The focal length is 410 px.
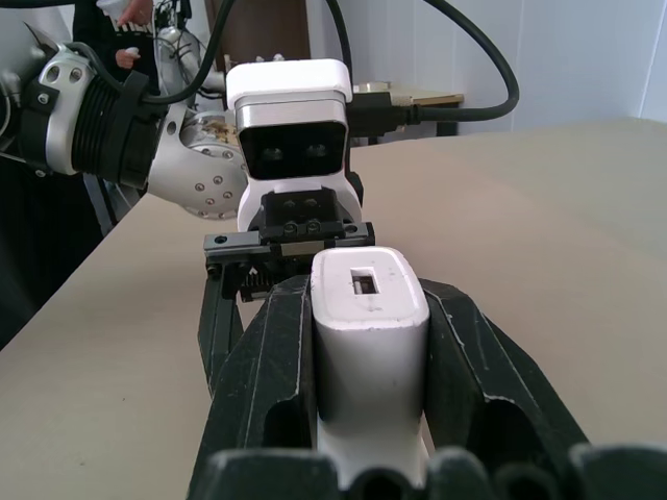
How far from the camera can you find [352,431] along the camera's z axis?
81mm

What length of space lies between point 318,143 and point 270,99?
0.081ft

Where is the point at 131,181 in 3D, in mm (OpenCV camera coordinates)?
(-116, -41, 244)

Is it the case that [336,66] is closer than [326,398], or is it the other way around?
[326,398]

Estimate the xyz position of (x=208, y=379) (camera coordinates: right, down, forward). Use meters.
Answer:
(-0.041, 0.044, 0.140)

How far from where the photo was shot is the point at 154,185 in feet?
0.793

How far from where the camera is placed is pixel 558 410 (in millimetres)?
59

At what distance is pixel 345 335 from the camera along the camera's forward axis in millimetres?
74

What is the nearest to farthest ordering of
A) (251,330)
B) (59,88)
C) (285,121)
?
1. (251,330)
2. (285,121)
3. (59,88)

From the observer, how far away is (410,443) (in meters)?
0.083

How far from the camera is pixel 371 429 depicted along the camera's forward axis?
0.081 m

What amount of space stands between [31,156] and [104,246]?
15.9 cm

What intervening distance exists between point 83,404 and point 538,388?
20.0 centimetres

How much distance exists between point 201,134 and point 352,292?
0.622ft

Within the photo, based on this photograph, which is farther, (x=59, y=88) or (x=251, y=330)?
(x=59, y=88)

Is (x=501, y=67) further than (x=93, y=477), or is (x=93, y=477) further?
(x=501, y=67)

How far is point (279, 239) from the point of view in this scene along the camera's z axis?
18.0cm

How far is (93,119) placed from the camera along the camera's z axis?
0.716 ft

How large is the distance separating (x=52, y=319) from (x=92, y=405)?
98 millimetres

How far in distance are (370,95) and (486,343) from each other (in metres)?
0.142

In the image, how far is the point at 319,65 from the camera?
0.157 meters

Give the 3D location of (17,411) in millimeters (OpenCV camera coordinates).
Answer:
(-142, 74, 189)

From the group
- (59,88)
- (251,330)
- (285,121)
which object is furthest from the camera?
(59,88)
